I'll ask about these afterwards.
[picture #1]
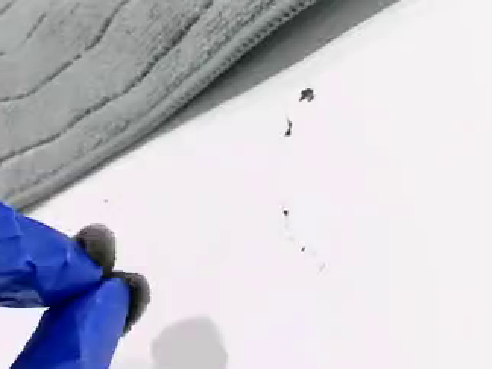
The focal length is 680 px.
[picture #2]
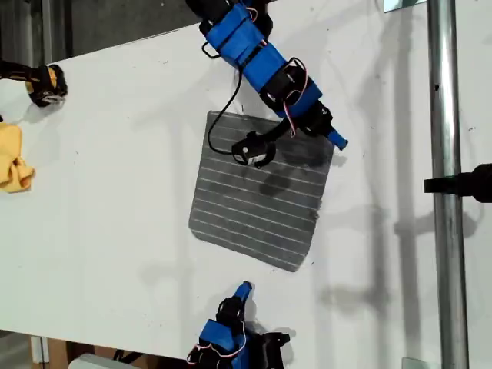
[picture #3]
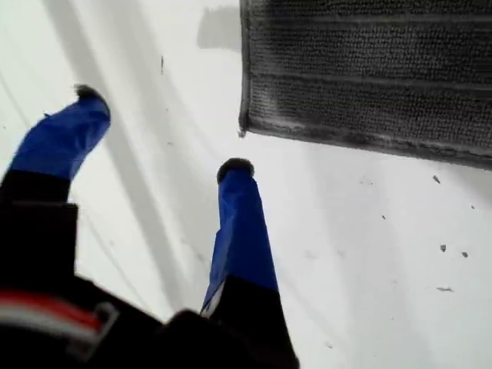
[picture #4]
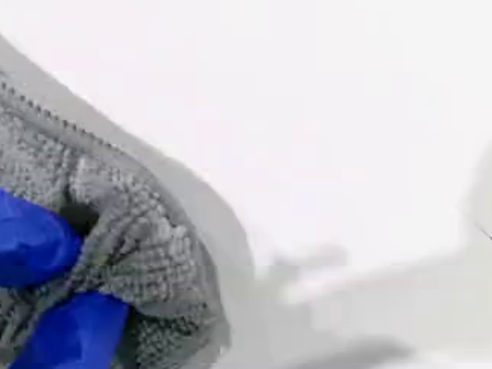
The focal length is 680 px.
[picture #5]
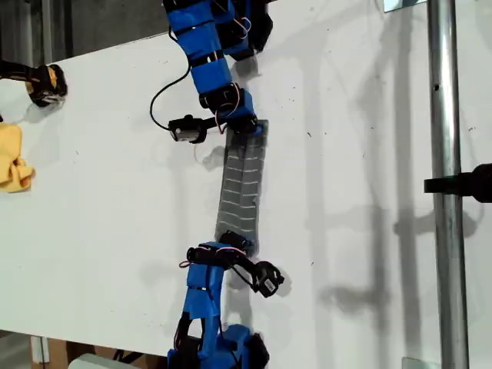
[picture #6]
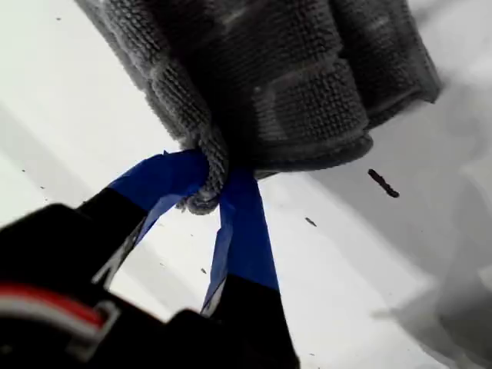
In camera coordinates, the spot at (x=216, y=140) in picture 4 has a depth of 0.147 metres.
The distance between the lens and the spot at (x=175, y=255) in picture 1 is 0.168 metres.
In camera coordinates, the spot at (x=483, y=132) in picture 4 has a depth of 0.135 metres.
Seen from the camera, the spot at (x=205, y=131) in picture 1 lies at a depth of 0.177 metres.
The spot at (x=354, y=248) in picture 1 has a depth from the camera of 0.141 metres.
